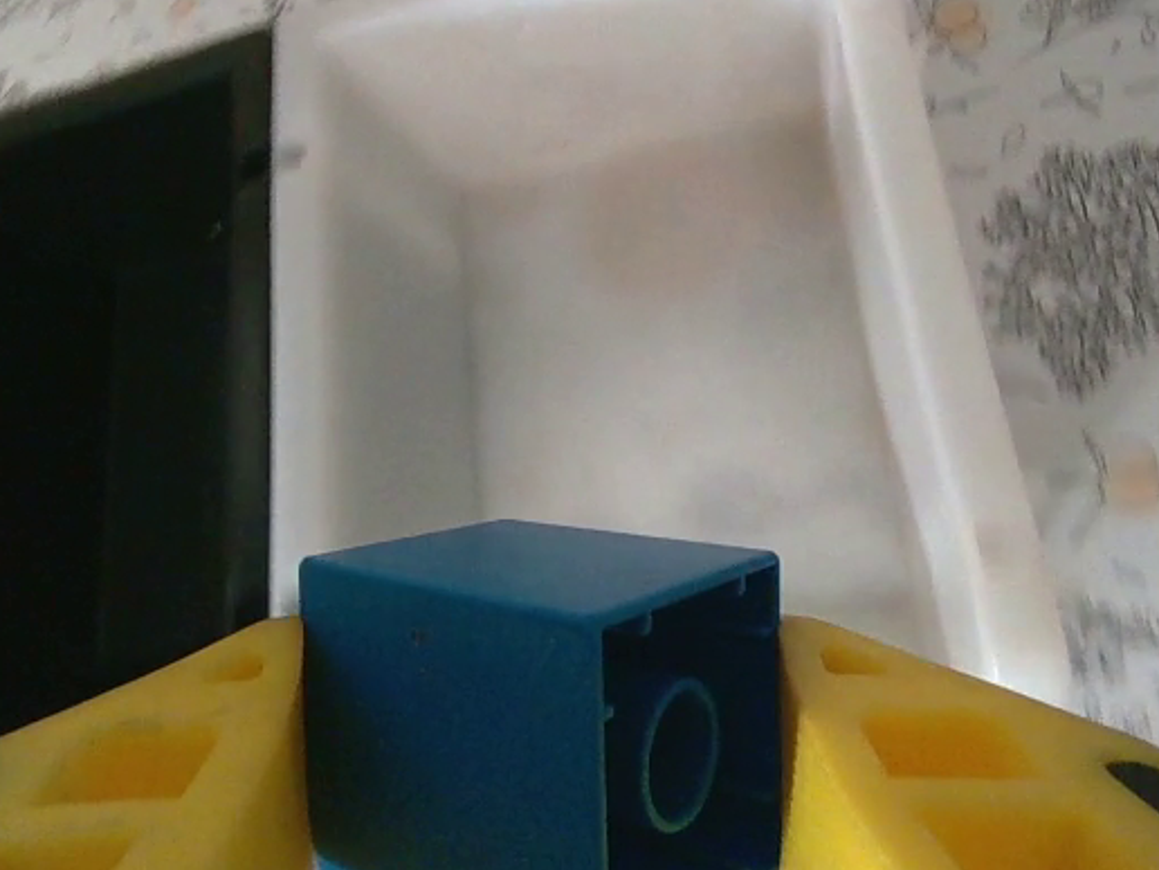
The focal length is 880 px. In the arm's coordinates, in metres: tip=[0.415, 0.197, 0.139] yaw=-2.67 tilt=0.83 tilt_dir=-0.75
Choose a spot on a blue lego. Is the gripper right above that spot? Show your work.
Blue lego: pixel (542, 700)
Going straight down, the gripper lands at: (541, 673)
Offset right in the image ≈ 0.008 m
Offset up in the image ≈ -0.002 m
Image right, in the arm's axes = (cos(yaw), sin(yaw)) = (cos(-2.67), sin(-2.67)) = (-0.891, -0.454)
Image up, in the arm's axes = (-sin(yaw), cos(yaw)) = (0.454, -0.891)
Move = offset right · image right + offset up · image up = 0.008 · (-0.891, -0.454) + (-0.002) · (0.454, -0.891) = (-0.008, -0.002) m
Target = tip + move = (0.415, 0.197) + (-0.008, -0.002) = (0.407, 0.195) m
Distance to move = √((-0.008)² + (-0.002)²) = 0.008 m
Lined up (within 0.02 m)? 0.008 < 0.02, so yes
